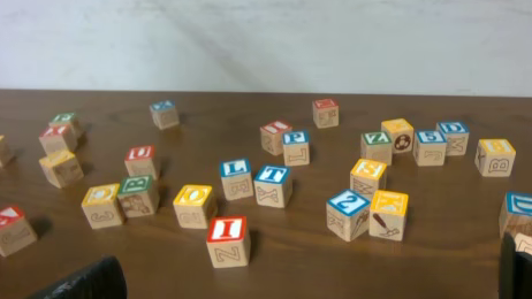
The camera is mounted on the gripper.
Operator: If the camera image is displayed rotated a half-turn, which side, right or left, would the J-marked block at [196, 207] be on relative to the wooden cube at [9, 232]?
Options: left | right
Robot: left
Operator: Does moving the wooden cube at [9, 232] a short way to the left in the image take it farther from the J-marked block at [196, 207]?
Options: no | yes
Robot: yes
